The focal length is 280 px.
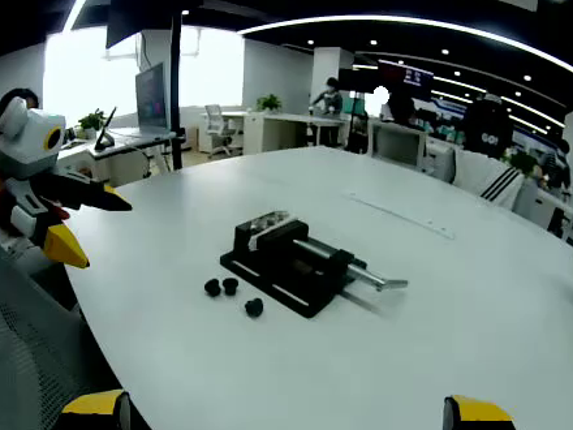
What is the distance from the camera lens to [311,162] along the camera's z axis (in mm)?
959

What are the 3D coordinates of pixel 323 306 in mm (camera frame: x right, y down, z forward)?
(41, 99, 287)

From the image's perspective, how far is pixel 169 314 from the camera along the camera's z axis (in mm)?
256

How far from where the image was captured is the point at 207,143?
13.606 feet

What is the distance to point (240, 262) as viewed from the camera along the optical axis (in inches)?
13.84

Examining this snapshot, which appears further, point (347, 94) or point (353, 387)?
point (347, 94)

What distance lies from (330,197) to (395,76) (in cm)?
286.9

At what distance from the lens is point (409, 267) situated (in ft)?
1.245

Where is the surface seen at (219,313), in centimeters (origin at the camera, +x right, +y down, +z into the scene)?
(-7.0, 10.1, 26.6)

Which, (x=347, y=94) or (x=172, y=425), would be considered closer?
(x=172, y=425)

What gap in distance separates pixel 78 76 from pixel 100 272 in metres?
4.083

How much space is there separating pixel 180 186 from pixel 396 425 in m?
0.637

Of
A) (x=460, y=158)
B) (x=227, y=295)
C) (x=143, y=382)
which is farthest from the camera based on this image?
(x=460, y=158)

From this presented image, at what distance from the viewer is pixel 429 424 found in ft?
0.510

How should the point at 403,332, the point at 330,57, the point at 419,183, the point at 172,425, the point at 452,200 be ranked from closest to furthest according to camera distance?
the point at 172,425 → the point at 403,332 → the point at 452,200 → the point at 419,183 → the point at 330,57

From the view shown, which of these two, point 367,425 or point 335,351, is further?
point 335,351

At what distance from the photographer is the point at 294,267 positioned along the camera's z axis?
313 mm

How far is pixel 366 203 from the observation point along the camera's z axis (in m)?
0.618

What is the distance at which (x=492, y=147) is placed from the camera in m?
1.821

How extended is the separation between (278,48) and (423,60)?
9.274 ft

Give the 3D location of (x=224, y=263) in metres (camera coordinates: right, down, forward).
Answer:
(-0.080, 0.062, 0.345)

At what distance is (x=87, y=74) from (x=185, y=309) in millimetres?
4215

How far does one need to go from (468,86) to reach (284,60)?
11.954 ft
